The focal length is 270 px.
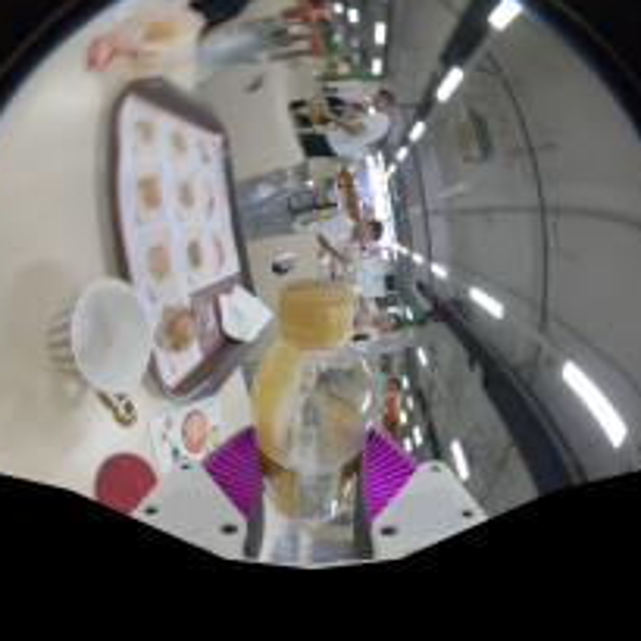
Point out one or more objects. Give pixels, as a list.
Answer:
- clear plastic bottle (314, 411)
- bench (57, 223)

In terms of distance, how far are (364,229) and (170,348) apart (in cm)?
230.0

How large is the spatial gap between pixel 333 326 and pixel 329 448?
0.153 feet

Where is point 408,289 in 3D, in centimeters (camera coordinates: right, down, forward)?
(248.8, -88.8, 746.6)

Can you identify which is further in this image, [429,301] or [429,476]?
[429,301]

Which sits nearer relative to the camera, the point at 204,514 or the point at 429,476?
the point at 204,514

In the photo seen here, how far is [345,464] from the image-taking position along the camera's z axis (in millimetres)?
100

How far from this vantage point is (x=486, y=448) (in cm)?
443.8

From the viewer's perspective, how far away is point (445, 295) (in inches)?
257.46

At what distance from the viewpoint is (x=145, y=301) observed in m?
0.245

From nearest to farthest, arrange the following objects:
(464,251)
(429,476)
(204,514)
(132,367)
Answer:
(204,514)
(429,476)
(132,367)
(464,251)

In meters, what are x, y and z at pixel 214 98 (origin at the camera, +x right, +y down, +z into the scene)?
(-0.274, -0.583, 0.486)

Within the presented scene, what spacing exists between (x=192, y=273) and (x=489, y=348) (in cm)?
492.9

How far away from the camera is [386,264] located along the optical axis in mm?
7272

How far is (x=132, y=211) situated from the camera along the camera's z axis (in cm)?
22.2

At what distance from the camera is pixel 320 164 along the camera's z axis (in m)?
3.349

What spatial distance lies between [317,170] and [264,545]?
3910mm

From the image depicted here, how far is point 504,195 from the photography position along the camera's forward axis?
3174mm
